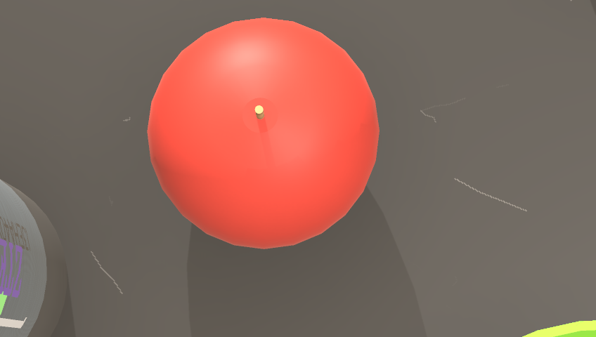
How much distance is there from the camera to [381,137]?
0.51 meters

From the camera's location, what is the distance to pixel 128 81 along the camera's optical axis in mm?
513

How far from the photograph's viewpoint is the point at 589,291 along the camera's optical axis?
1.646ft

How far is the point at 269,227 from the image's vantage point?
17.78 inches

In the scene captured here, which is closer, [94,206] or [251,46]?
[251,46]

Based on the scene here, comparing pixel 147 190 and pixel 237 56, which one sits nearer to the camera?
pixel 237 56

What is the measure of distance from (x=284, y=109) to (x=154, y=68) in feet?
0.29

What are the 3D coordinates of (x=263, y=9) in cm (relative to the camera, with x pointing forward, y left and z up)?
(51.6, 1.3, 5.7)

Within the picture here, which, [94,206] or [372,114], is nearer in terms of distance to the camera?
[372,114]

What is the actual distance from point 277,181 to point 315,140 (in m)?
0.02

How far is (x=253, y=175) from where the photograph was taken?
440mm

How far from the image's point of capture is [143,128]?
51.1cm

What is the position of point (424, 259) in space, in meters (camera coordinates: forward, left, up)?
(0.504, -0.045, -0.032)

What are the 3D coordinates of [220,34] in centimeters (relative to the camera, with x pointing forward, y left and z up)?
(45.8, 2.5, 4.3)

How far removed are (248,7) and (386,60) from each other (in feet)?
0.18

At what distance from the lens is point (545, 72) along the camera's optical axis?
51.2 cm

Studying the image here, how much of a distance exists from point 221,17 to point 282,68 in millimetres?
79

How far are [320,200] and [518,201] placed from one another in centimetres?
9.1

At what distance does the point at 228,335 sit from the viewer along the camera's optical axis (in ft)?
1.64

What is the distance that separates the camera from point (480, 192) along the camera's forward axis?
0.51 m
